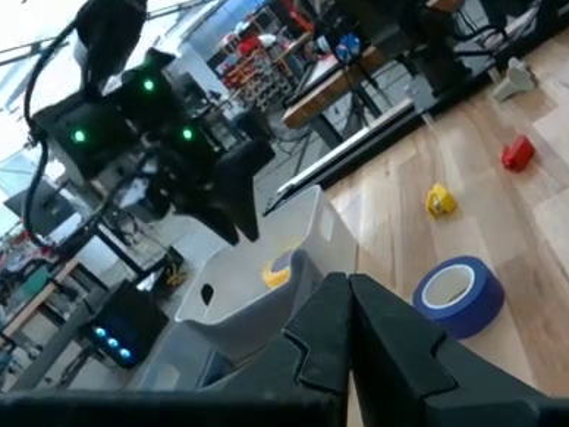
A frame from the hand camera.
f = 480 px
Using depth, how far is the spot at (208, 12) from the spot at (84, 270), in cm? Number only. 273
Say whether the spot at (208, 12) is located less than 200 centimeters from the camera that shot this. No
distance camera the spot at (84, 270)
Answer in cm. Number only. 397
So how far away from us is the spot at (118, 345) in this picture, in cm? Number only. 361
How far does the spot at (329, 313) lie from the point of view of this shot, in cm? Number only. 8
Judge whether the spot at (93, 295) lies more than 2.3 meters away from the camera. Yes
